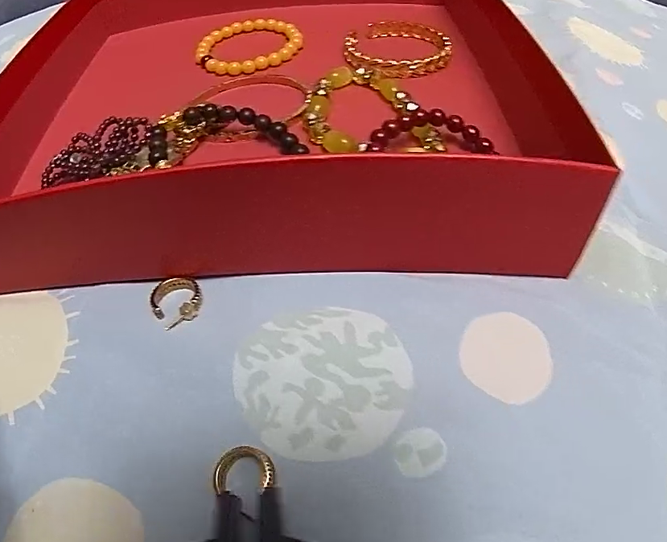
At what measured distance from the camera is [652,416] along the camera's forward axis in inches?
5.09

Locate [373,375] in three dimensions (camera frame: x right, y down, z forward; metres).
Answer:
(0.012, 0.029, 0.140)

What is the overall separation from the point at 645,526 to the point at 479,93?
199 millimetres

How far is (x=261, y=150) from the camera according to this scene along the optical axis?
0.682 ft

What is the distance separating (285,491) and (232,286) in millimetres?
71

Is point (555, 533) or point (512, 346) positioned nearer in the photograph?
point (555, 533)

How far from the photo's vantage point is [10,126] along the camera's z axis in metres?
0.205

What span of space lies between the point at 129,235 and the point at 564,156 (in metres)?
0.147

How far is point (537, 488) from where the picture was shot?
0.386 ft

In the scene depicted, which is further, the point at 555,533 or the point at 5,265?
the point at 5,265

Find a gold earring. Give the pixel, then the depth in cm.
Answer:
[244,468], 12.4 cm

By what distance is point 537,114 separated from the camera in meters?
0.180

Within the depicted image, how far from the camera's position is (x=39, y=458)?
126mm

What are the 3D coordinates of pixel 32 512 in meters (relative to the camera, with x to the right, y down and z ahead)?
(-0.088, 0.068, 0.115)

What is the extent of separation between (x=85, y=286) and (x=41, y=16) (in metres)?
0.420

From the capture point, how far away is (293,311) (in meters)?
0.155

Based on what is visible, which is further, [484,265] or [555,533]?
[484,265]

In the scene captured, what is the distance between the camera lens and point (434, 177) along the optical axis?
0.133 m

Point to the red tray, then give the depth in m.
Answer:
[264, 231], 0.150 m
